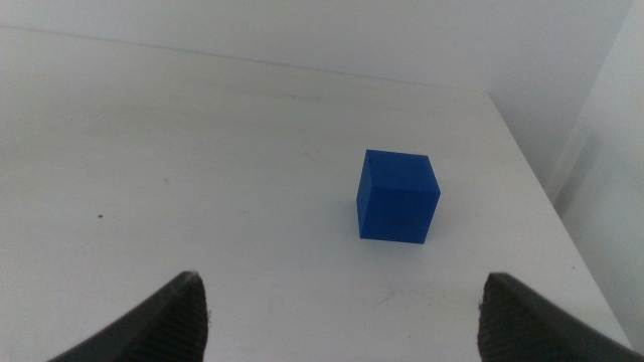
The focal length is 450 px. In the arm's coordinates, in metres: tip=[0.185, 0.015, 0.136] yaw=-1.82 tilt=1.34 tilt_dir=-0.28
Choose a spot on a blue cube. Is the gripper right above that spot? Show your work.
Blue cube: at (398, 195)
Spot straight below the gripper: below the image
Error right in the image: about 0.061 m
Error up in the image: about 0.189 m
Image right, in the arm's axes = (cos(yaw), sin(yaw)) = (cos(-1.82), sin(-1.82)) = (-0.247, -0.969)
Image up, in the arm's axes = (-sin(yaw), cos(yaw)) = (0.969, -0.247)
Move = error right * image right + error up * image up = 0.061 * (-0.247, -0.969) + 0.189 * (0.969, -0.247) = (0.168, -0.106) m
Goal = tip + move = (0.185, 0.015) + (0.168, -0.106) = (0.353, -0.091) m
Length of the move = sqrt(0.168^2 + (-0.106)^2) = 0.199 m
Lined up (within 0.02 m)? 0.199 >= 0.02, so no
